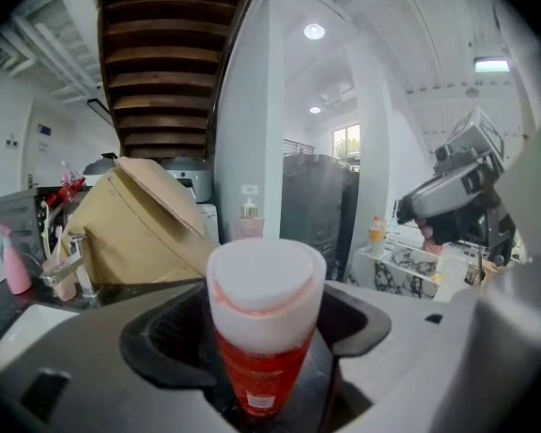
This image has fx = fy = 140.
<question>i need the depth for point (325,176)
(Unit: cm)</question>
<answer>about 88.9 cm</answer>
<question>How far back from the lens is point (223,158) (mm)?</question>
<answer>about 1572 mm</answer>
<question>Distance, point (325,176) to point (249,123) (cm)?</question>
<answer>about 59.3 cm</answer>
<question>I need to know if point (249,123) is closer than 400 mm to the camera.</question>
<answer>nope</answer>
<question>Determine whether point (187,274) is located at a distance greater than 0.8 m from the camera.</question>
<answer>nope</answer>
